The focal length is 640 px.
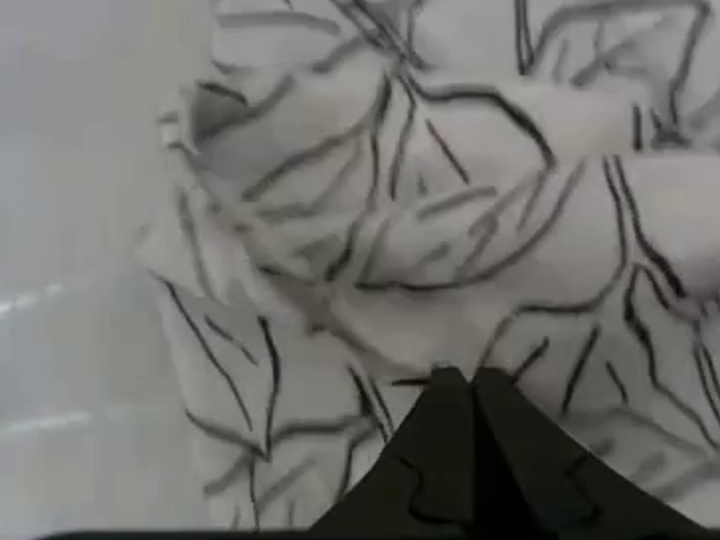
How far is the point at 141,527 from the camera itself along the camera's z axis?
0.420 ft

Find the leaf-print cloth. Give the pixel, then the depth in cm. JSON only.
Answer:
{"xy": [400, 270], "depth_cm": 11.4}

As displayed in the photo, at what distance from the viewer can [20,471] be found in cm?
13.4

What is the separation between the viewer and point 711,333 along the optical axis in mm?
105

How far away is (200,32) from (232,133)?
21mm

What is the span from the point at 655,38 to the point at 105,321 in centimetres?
11.5

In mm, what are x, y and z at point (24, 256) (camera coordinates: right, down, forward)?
(-68, -3, 135)

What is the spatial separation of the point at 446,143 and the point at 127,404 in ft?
0.26

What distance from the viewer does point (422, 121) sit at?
116mm

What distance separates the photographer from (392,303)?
11.5 cm

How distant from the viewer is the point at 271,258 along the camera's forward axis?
0.12 metres

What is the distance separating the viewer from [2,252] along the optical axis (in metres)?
0.14

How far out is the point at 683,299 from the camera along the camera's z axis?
104mm

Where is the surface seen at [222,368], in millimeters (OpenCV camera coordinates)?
(-26, 19, 123)

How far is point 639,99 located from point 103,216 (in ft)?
0.34
